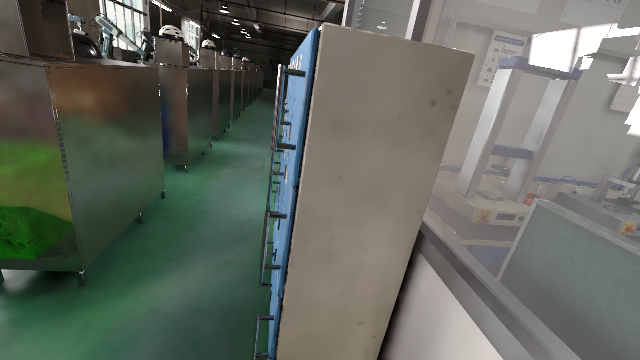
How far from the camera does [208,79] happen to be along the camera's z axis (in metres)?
4.040

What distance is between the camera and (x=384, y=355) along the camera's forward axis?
700 mm

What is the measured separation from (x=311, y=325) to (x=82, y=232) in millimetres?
1677

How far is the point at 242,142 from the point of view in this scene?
532.2 cm

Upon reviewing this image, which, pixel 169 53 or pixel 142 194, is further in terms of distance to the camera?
pixel 169 53

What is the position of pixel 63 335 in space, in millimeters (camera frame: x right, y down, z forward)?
(-1288, 781, 1358)

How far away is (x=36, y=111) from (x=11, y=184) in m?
0.434

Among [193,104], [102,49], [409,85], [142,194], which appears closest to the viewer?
[409,85]

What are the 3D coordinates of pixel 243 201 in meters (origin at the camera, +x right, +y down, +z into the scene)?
(-0.850, 0.239, 3.005)

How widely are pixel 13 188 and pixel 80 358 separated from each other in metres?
0.925

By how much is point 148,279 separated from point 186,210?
37.65 inches

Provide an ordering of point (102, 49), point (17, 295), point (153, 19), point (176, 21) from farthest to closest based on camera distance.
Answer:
1. point (176, 21)
2. point (153, 19)
3. point (102, 49)
4. point (17, 295)

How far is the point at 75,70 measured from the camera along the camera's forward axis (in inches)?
55.40

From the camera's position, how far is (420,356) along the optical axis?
1.803ft

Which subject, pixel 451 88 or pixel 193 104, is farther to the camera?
pixel 193 104

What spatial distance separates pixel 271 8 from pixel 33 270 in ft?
45.743

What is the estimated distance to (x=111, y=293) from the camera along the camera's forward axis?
163.0 cm

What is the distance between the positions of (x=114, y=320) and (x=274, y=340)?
138.1 cm

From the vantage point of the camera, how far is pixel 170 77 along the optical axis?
10.073 ft

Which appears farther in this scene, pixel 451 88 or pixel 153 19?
pixel 153 19

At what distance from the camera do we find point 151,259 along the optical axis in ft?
6.392

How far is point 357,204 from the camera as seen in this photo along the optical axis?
1.700ft

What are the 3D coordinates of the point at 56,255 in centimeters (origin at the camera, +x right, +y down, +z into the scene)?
(-152.0, 43.6, 156.0)
